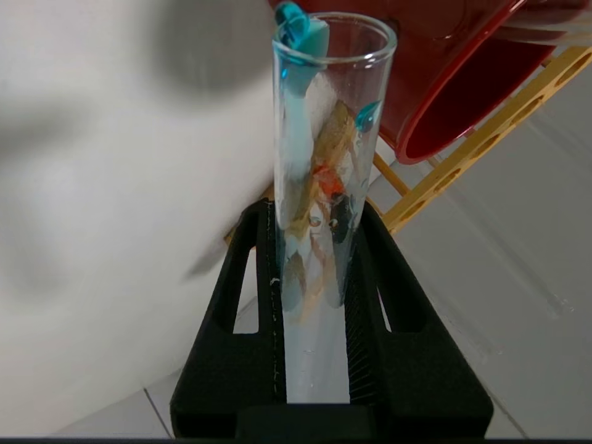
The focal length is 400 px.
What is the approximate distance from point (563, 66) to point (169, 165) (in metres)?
0.218

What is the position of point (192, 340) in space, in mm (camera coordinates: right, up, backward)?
(-153, -175, -581)

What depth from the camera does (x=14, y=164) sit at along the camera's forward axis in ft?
0.491

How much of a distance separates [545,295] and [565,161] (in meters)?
0.142

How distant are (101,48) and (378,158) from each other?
230 mm

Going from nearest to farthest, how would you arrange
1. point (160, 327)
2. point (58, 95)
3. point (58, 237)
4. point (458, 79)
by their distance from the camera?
point (58, 95) < point (458, 79) < point (58, 237) < point (160, 327)

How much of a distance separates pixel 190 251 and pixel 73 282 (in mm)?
97

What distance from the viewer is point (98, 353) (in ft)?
1.243

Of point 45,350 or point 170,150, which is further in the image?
point 45,350

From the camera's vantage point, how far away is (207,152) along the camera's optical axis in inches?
9.06

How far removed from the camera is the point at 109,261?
256 mm

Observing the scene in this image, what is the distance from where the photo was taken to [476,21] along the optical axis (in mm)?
103

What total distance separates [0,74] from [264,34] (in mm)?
110

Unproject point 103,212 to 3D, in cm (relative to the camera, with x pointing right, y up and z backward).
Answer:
(-10.4, 0.5, -21.0)

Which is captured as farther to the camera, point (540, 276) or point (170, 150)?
point (540, 276)

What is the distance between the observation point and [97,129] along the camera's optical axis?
16.3 centimetres

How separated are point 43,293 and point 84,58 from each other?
0.534 feet

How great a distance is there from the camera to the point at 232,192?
29.2cm

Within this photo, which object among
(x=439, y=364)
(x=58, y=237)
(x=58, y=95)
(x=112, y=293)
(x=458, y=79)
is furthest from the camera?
(x=112, y=293)

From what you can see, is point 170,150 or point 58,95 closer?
point 58,95

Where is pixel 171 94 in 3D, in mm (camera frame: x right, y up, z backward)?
(-55, 57, -176)

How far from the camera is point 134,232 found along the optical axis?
24.7 centimetres

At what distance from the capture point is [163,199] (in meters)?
0.239
